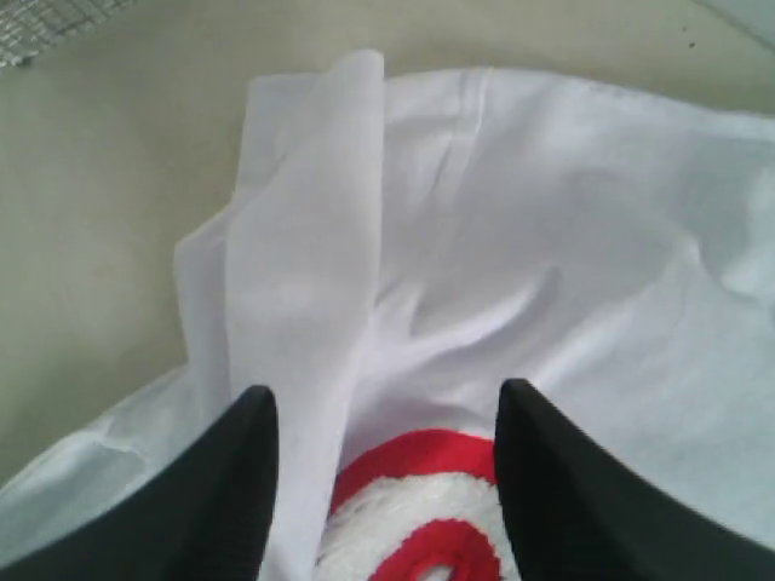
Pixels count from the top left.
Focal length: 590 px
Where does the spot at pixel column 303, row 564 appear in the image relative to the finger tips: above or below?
below
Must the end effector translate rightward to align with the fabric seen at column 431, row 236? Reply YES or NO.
YES
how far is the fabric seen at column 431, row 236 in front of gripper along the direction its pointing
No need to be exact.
8 cm
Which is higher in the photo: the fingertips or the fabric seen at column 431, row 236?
the fabric seen at column 431, row 236
